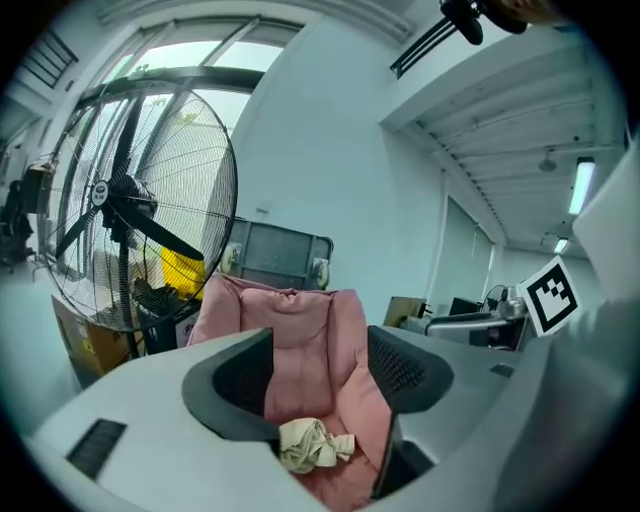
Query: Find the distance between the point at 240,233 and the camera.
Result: 82.8 cm.
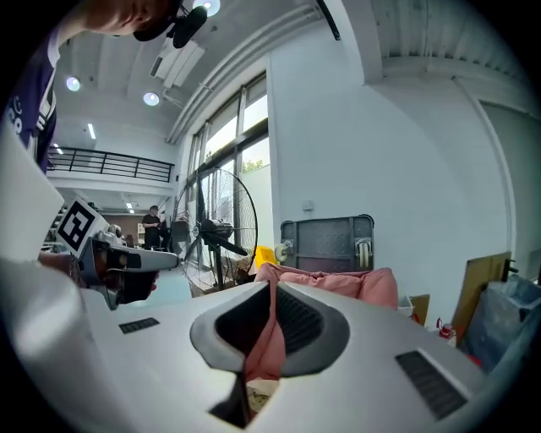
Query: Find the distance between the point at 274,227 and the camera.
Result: 132.2 cm.
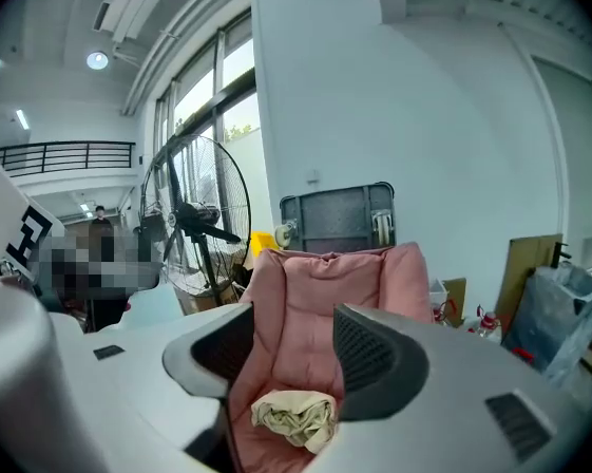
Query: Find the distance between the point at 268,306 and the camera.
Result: 59.9 cm.
